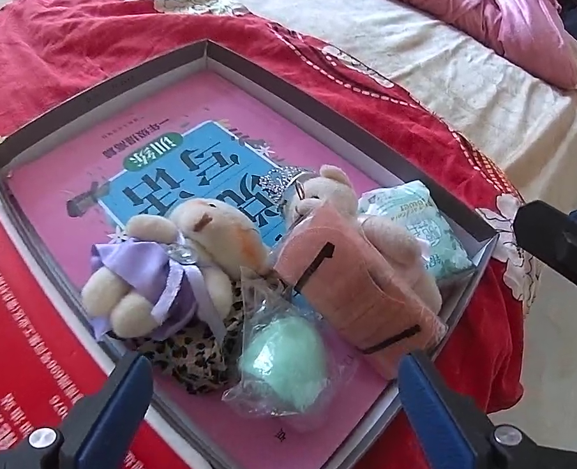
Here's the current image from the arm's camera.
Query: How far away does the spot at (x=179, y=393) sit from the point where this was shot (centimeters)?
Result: 18.4cm.
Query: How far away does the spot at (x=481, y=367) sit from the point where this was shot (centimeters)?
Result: 22.4cm.
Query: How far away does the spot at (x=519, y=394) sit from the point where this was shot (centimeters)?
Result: 27.0cm.
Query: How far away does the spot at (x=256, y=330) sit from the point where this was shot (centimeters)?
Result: 17.5cm.
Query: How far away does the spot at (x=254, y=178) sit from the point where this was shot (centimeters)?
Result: 27.5cm.
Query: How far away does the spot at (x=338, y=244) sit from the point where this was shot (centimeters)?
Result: 18.3cm.
